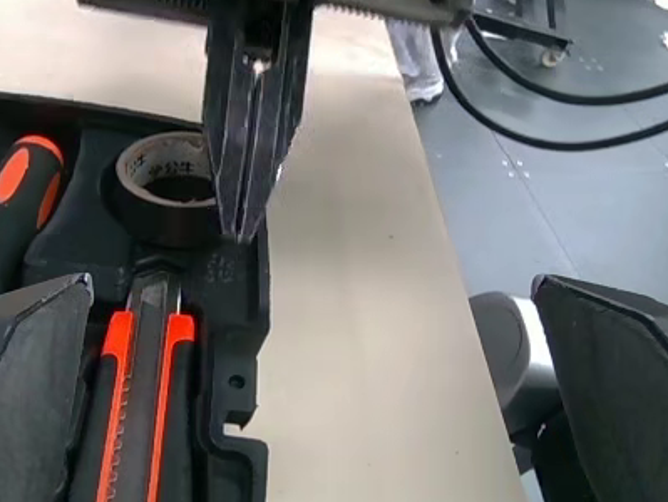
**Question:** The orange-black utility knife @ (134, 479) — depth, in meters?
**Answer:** 0.173 meters

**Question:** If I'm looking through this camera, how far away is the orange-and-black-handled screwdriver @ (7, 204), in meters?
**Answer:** 0.222 meters

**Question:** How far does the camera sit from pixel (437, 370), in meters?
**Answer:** 0.252 meters

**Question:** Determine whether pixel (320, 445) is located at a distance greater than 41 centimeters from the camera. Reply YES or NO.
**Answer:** NO

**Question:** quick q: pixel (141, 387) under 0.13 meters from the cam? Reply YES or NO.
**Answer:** NO

